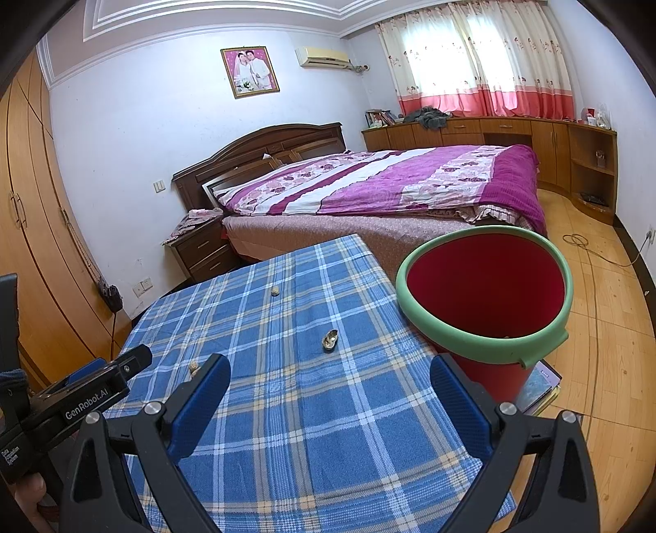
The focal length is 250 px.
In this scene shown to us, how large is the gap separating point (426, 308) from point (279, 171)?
213.1 cm

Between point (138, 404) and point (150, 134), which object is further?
point (150, 134)

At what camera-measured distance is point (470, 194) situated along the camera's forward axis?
63.5 centimetres

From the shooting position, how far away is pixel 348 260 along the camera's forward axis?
1.512 ft

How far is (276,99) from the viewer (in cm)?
214.6

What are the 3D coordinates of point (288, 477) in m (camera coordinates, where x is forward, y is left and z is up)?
(0.167, 0.034, -0.164)

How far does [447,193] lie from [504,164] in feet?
1.734

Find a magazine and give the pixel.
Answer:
(537, 386)

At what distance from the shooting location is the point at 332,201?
1.088m

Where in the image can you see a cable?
(595, 253)

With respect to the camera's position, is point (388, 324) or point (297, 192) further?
point (297, 192)

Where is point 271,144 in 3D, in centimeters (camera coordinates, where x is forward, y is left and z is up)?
(221.4, 58.4, 141.8)

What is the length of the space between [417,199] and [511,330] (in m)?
0.545

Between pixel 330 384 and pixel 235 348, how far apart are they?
0.162 meters

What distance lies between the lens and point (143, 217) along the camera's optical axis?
1.586m

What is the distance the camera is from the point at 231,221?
1722 millimetres

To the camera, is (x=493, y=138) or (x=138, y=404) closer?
(x=138, y=404)

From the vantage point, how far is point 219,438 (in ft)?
0.696

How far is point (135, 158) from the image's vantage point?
1395 mm
